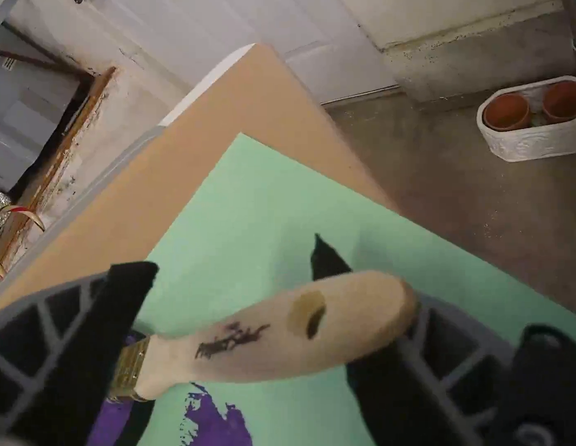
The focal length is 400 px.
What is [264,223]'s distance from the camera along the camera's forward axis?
19.8cm

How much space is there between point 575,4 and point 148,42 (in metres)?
1.407

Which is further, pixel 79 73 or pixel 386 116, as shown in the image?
pixel 79 73

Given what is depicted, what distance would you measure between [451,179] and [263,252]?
934mm

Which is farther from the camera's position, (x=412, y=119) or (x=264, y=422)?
(x=412, y=119)

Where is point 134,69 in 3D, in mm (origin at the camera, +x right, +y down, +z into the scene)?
(-617, -621, 1503)

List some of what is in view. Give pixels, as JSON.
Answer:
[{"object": "pale-handled flat brush", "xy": [283, 332]}]

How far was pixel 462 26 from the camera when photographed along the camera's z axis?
891 millimetres

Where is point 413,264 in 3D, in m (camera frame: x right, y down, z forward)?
(0.043, 0.014, 0.143)

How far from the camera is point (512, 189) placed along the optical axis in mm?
906

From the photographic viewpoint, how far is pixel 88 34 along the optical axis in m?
1.365

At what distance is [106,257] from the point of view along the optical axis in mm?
289

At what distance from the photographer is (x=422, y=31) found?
94.9 centimetres

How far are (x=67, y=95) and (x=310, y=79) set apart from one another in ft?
3.296

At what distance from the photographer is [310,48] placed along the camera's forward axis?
1.170 meters

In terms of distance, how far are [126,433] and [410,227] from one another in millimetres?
152

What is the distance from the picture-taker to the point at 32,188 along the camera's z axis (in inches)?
55.18

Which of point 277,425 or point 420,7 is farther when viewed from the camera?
point 420,7
